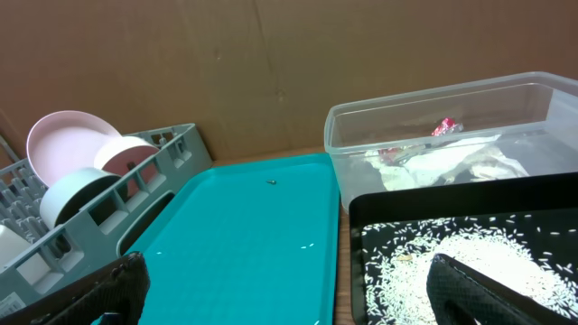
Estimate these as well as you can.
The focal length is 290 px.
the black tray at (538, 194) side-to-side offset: Right by 10.9 inches
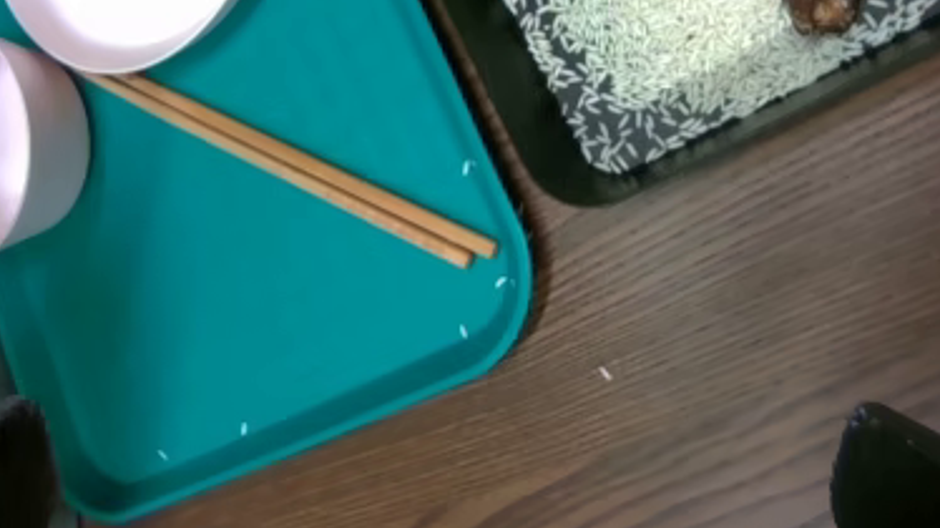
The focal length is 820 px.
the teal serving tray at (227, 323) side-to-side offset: Left by 4.1 inches
